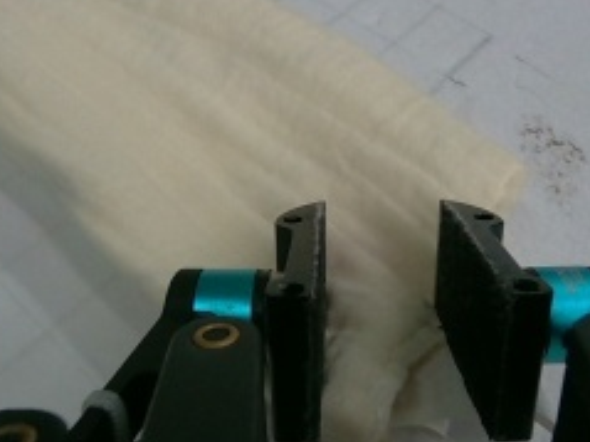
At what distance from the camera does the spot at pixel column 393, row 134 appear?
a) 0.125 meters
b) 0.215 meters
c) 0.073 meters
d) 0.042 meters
a) 0.125 meters

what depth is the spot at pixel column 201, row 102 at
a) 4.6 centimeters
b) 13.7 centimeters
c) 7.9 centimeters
b) 13.7 centimeters

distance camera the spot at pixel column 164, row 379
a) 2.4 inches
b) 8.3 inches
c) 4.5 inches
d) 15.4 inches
a) 2.4 inches

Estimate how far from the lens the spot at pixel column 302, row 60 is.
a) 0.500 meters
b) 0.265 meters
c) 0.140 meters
c) 0.140 meters

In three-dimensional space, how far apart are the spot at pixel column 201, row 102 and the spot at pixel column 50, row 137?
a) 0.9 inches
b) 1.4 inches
b) 1.4 inches

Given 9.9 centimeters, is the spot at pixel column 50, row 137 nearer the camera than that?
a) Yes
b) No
b) No

